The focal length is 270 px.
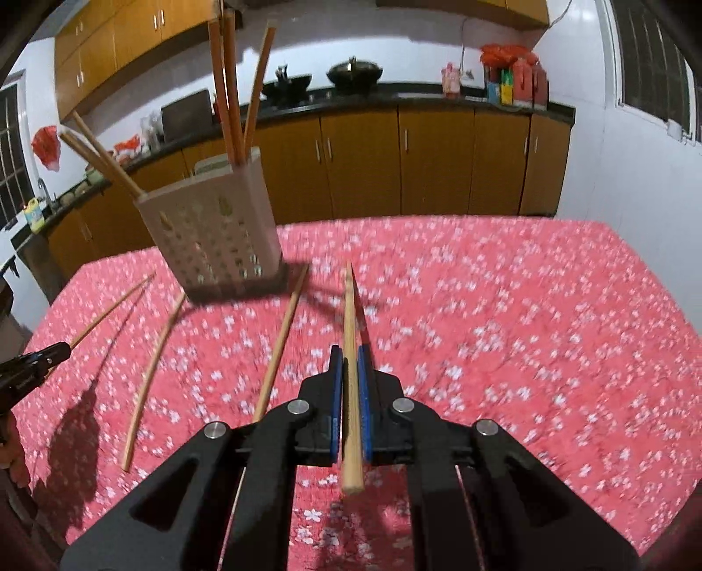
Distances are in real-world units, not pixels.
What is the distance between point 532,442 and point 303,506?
16.3 centimetres

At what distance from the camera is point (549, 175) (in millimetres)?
1275

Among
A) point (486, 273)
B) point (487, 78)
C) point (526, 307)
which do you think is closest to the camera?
point (526, 307)

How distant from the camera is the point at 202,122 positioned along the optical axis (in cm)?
142.5

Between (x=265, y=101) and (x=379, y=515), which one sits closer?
(x=379, y=515)

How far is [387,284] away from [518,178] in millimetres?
1553

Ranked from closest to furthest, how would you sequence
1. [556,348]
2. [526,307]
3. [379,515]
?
1. [379,515]
2. [556,348]
3. [526,307]

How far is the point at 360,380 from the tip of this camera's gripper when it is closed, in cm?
3.4

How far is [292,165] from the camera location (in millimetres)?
1255

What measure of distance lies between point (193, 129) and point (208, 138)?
0.61 m

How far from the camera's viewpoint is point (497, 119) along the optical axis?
109.2cm

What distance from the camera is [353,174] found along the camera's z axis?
51.53 inches

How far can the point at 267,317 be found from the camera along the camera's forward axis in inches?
10.24

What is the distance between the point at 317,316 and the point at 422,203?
1344 millimetres

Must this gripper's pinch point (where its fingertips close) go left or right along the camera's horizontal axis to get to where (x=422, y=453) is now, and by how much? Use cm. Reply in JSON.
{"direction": "right", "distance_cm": 1.8}

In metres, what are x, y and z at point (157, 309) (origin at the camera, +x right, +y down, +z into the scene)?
(-0.250, 0.031, 0.285)

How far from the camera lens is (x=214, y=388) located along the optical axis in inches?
7.88

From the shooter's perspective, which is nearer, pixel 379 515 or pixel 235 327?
pixel 379 515

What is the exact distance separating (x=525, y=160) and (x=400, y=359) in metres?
1.63

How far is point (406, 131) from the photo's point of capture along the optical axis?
1167 mm

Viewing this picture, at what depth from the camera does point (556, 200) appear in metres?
1.40

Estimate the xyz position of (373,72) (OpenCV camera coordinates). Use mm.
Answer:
(119, -1138, 1121)

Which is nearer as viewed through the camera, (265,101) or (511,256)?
(511,256)

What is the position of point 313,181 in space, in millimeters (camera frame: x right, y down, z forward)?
(-192, -536, 1318)

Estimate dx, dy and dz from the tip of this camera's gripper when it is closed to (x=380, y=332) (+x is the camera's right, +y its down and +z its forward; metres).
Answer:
(0.025, 0.005, 0.106)

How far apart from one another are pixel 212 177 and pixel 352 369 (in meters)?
0.19

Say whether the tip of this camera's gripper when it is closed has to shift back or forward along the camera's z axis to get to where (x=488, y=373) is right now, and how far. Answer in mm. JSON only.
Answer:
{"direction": "forward", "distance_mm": 60}
